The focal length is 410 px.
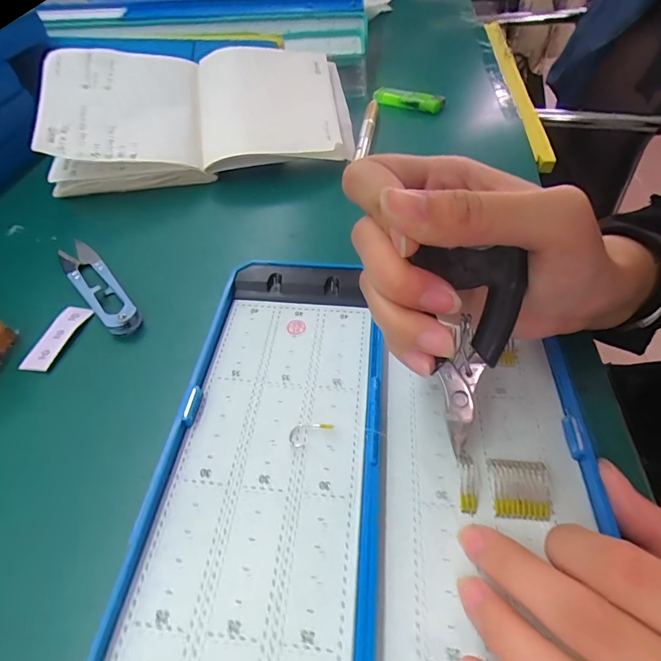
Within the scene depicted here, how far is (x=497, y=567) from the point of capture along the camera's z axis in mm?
134

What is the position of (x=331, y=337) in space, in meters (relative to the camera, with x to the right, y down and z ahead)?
(0.000, 0.004, 0.223)

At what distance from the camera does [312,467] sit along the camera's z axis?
0.578 ft

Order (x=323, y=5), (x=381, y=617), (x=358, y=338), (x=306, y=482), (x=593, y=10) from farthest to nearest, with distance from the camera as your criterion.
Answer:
(x=593, y=10), (x=323, y=5), (x=358, y=338), (x=306, y=482), (x=381, y=617)

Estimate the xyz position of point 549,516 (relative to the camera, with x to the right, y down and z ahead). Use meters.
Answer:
(0.084, 0.071, 0.159)

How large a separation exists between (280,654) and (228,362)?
0.125 meters

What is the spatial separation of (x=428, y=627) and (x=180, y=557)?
0.092 metres

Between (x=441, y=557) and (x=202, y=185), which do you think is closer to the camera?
(x=441, y=557)

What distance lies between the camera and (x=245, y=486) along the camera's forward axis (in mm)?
171

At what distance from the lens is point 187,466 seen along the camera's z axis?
17.7cm

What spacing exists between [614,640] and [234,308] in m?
0.205

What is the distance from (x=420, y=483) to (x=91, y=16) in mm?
690

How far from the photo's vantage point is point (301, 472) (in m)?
0.175

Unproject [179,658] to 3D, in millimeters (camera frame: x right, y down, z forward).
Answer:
(-50, 108, 135)

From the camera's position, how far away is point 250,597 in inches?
5.74

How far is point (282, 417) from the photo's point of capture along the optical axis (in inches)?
7.55

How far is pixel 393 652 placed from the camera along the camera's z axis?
0.135m

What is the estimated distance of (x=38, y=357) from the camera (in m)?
0.221

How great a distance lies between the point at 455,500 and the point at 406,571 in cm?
3.3

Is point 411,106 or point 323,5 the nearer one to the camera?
point 411,106

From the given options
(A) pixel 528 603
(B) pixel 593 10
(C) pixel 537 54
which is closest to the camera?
(A) pixel 528 603

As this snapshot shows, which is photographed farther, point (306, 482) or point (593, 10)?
point (593, 10)

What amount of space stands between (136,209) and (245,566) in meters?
0.290
